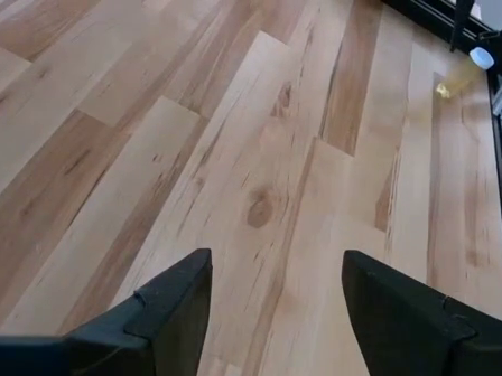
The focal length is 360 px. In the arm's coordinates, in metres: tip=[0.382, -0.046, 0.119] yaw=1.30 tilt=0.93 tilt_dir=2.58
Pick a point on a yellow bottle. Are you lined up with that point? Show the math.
Yellow bottle: at (479, 62)
Spot straight below the gripper: (190, 340)
Offset right in the picture ≈ 0.283 m
Offset up in the picture ≈ 0.299 m
Picture right, in the arm's axes = (cos(yaw), sin(yaw)) = (cos(1.30), sin(1.30)) = (0.267, 0.964)
Picture up, in the arm's axes = (-sin(yaw), cos(yaw)) = (-0.964, 0.267)
Move = offset right · picture right + offset up · picture up = 0.283 · (0.267, 0.964) + 0.299 · (-0.964, 0.267) = (-0.213, 0.353) m
Target = tip + move = (0.382, -0.046) + (-0.213, 0.353) = (0.169, 0.307) m
Length of the move = √((-0.213)² + 0.353²) = 0.412 m
Lined up (within 0.02 m)? 0.412 ≥ 0.02, so no
